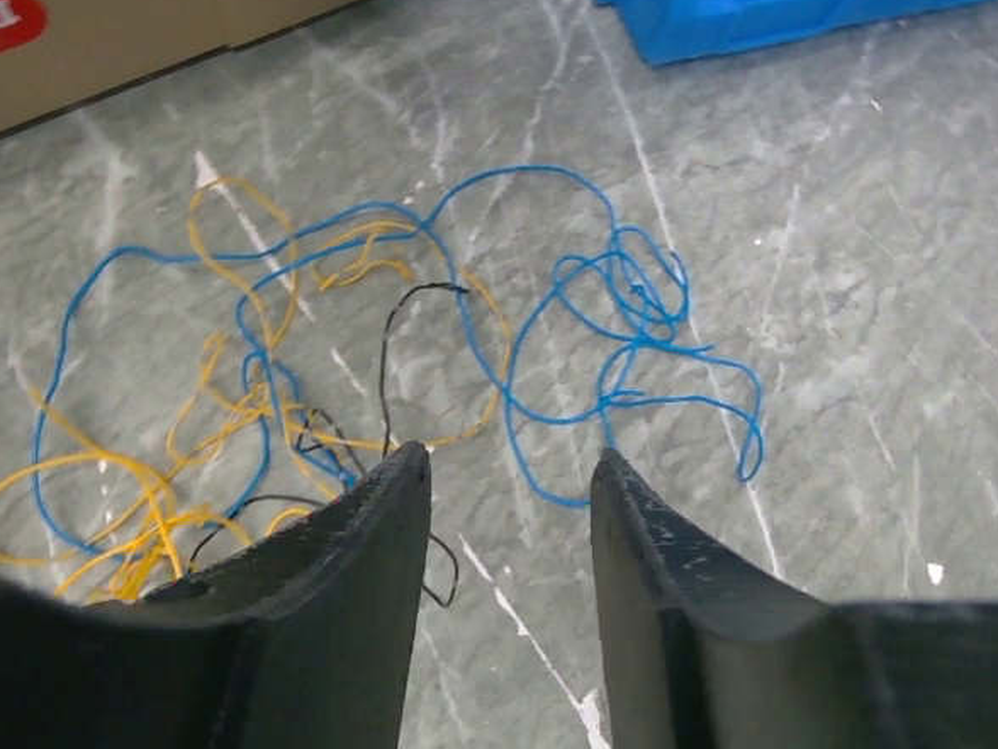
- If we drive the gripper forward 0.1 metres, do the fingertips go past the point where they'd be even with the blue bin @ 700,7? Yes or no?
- no
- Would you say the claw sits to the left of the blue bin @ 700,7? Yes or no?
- yes
